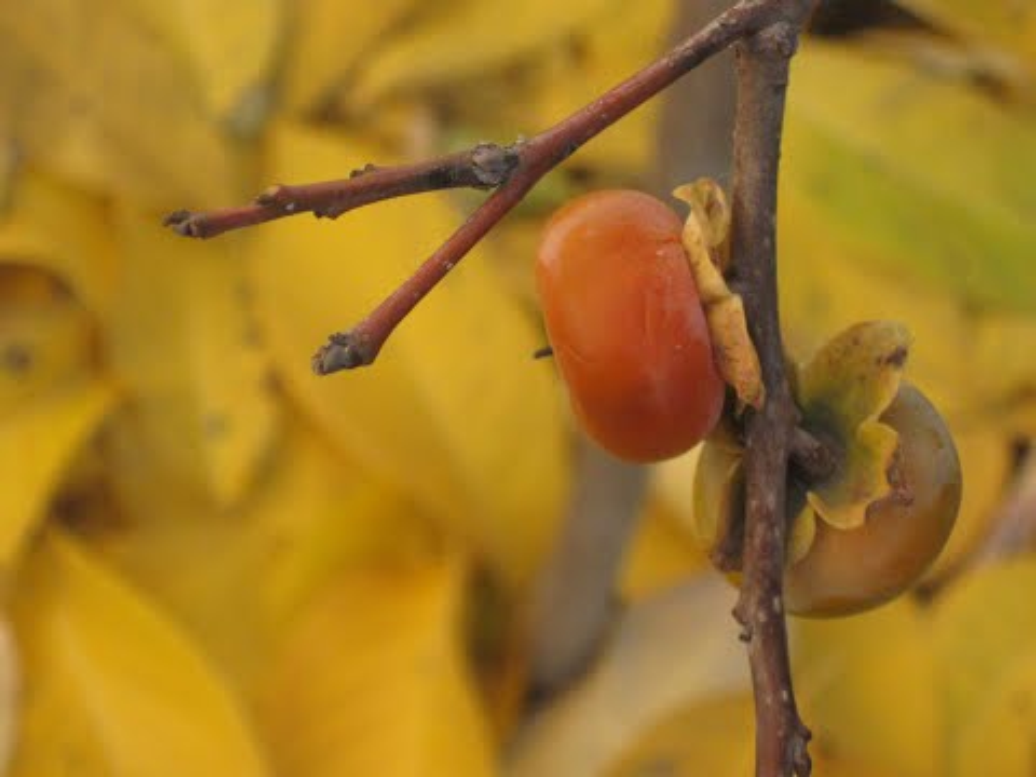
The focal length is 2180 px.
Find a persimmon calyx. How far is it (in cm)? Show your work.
Pixel: (717, 290)
Endpoints: (693, 182), (747, 404)
Apparent size = √((747 − 693)² + (404 − 182)²) = 228 px
Physical size ≈ 3.0 cm
Distance = focal length × physical size ÷ apparent size = 2180 × 3.0 ÷ 228 = 28.7 cm
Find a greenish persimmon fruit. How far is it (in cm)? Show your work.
Pixel: (885, 523)
Endpoints: (823, 616), (948, 430)
Apparent size = √((948 − 823)² + (616 − 430)²) = 224 px
Physical size ≈ 3.1 cm
Distance = focal length × physical size ÷ apparent size = 2180 × 3.1 ÷ 224 = 30.2 cm
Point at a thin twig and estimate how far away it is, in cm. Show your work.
Pixel: (355, 191)
Endpoints: (169, 225), (514, 160)
Apparent size = √((514 − 169)² + (225 − 160)²) = 351 px
Physical size ≈ 4.1 cm
Distance = focal length × physical size ÷ apparent size = 2180 × 4.1 ÷ 351 = 25.5 cm
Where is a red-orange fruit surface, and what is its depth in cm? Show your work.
Pixel: (629, 324)
Endpoints: (592, 193), (663, 458)
Apparent size = √((663 − 592)² + (458 − 193)²) = 274 px
Physical size ≈ 3.6 cm
Distance = focal length × physical size ÷ apparent size = 2180 × 3.6 ÷ 274 = 28.6 cm
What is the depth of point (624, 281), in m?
0.28
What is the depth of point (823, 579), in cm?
30.2
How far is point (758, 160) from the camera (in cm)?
27.7
